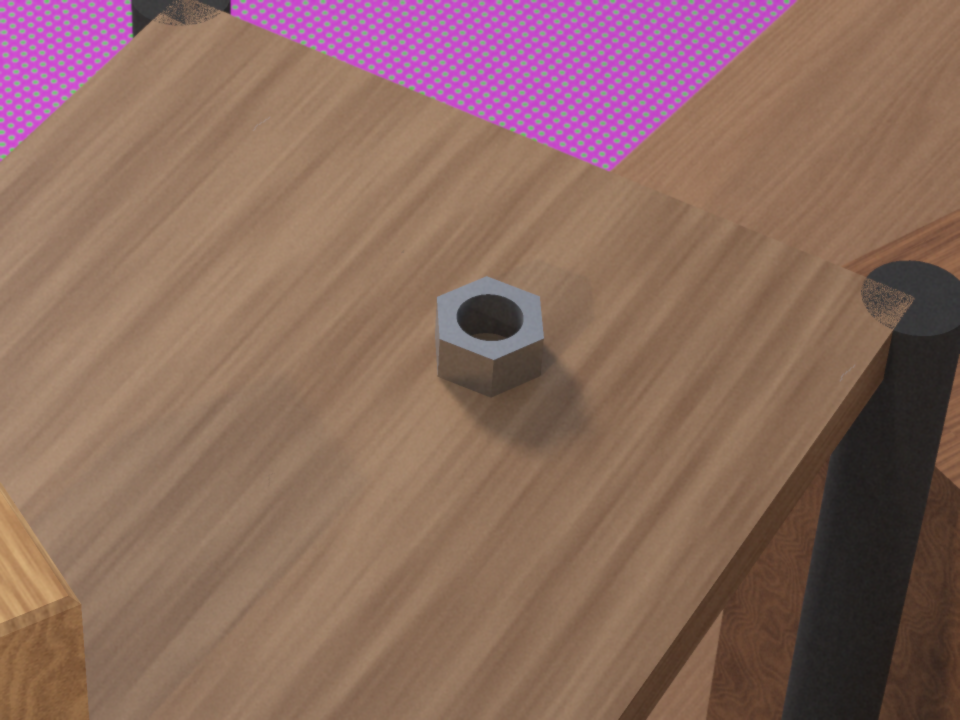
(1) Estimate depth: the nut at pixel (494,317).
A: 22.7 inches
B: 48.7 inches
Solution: A
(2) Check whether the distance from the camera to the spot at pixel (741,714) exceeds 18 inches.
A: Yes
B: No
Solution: A
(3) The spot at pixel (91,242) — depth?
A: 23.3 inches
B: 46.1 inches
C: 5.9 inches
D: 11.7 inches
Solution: A
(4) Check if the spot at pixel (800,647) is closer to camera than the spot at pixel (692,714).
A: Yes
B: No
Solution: A
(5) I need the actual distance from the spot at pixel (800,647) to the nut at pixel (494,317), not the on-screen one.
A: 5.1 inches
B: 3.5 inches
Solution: A
